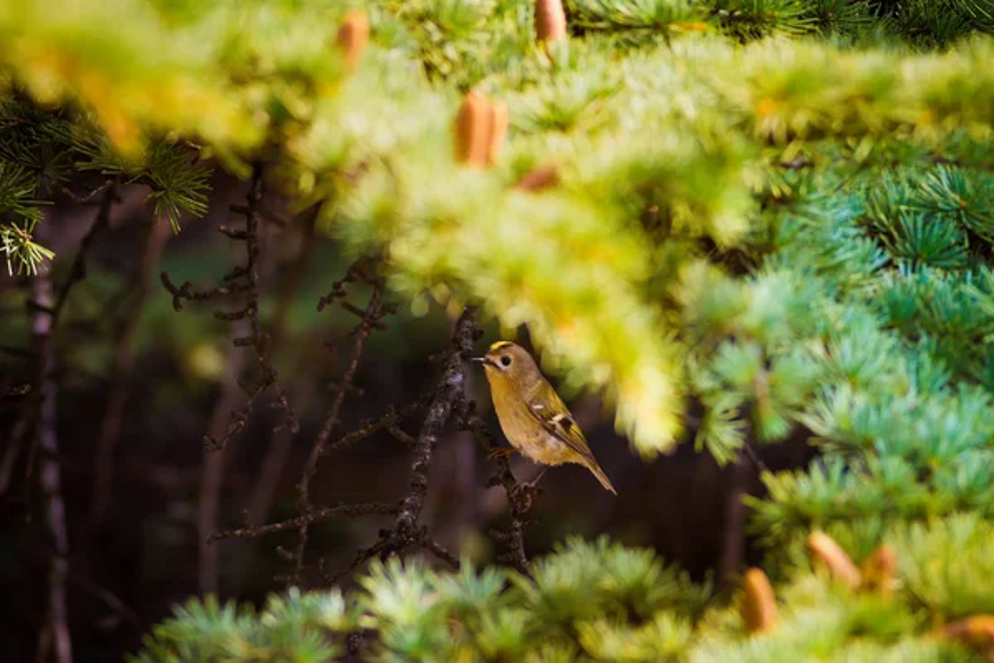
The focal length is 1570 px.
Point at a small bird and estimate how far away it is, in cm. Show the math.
Position in the image: (535, 411)
Endpoints: (487, 350), (613, 493)
Size in the image = sqrt((613 - 487)^2 + (493 - 350)^2) = 191 px
Real size: about 8.5 cm
Distance = focal length * real size / size in the image = 1570 * 8.5 / 191 = 69.9 cm
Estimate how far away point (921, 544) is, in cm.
40.9
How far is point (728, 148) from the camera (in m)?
0.425
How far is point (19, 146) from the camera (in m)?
0.499
